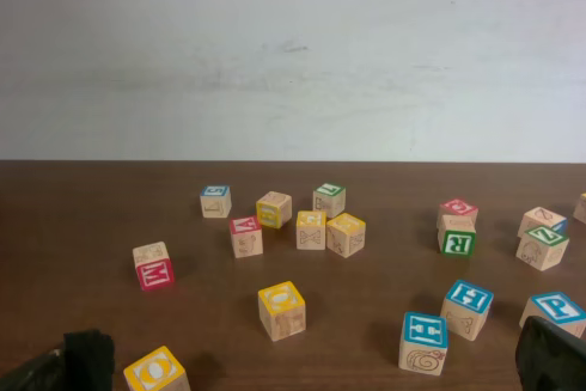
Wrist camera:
TCP to the cube located at x=154, y=376 along tool axis ... 10.8 centimetres
lateral and vertical end effector move to the cube located at x=154, y=376 ... Left: 9.6 centimetres, down: 13.6 centimetres
